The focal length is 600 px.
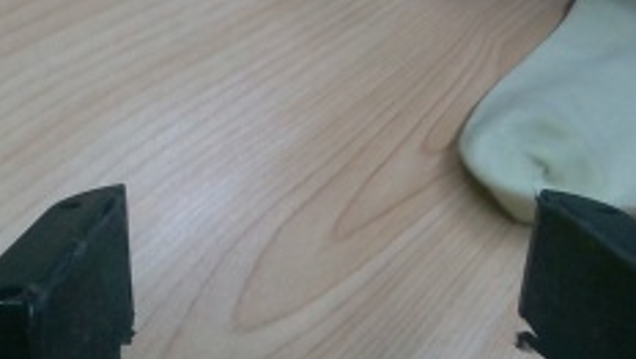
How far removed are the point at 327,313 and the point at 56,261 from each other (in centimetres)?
8.5

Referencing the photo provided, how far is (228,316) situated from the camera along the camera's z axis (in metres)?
0.14

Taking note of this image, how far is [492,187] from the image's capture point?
180mm

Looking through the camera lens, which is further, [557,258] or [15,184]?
[15,184]

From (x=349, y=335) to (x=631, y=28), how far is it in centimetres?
21.5

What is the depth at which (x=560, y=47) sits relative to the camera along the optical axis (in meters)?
0.26

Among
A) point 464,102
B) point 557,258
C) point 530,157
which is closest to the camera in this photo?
point 557,258

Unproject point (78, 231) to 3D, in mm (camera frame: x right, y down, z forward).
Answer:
(-33, 7, 80)

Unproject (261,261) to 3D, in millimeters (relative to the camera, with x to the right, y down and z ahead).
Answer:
(-15, 21, 150)

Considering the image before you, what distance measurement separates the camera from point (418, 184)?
7.23 inches

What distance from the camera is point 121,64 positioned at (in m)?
0.18

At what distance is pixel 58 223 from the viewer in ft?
0.27

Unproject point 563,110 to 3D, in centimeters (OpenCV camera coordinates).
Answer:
(8.5, -2.3, 21.4)

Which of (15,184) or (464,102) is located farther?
(464,102)

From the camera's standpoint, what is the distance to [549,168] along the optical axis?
0.651ft

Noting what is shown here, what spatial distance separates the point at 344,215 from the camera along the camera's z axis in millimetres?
168

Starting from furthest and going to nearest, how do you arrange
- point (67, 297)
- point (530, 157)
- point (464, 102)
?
point (464, 102) > point (530, 157) > point (67, 297)

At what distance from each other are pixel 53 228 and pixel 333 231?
0.09 m

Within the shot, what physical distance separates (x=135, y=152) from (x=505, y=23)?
0.566 ft

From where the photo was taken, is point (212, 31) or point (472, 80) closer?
point (212, 31)

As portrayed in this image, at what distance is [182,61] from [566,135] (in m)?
0.13

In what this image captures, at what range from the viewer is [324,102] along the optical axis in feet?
0.64
